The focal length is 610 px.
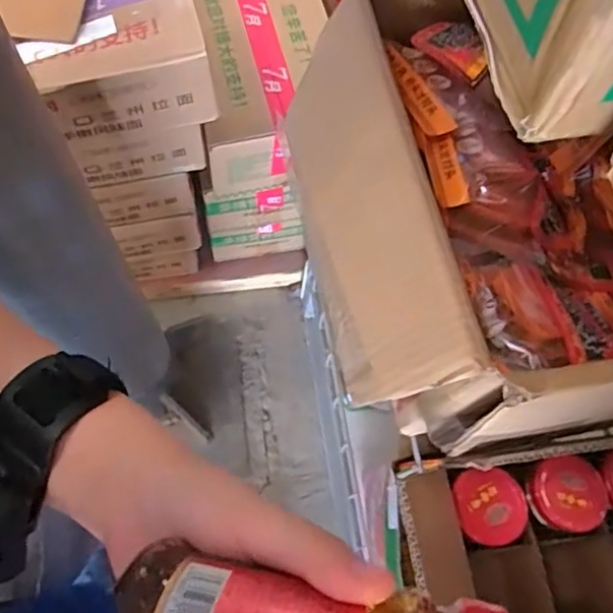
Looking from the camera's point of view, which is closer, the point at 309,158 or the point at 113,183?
the point at 309,158

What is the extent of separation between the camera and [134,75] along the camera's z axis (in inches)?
24.97

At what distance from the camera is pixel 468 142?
18.11 inches

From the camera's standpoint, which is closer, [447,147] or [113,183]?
[447,147]

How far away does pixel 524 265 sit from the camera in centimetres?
45.7

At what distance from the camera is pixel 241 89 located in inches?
34.64

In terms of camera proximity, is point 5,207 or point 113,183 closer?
point 5,207

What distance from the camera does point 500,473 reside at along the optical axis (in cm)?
55.7

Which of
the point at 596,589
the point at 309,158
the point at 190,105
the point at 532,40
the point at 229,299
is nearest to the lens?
the point at 532,40

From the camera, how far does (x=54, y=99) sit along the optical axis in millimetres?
636

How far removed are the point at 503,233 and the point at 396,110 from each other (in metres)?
0.12

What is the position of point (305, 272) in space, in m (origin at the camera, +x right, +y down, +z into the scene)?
(-0.006, -0.076, 1.298)

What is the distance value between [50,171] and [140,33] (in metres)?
0.25

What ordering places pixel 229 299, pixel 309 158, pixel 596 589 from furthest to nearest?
pixel 229 299
pixel 596 589
pixel 309 158

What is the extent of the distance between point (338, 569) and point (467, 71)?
0.41m

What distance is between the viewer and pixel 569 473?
1.861 ft

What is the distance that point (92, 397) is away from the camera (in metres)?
0.25

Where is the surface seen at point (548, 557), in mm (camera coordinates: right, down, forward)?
(252, 261, 675)

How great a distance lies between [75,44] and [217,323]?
2.487ft

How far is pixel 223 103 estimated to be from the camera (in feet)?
2.87

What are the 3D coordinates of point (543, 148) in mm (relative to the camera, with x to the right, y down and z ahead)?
(179, -122, 467)

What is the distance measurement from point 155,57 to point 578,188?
441 millimetres

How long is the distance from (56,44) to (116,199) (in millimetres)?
314
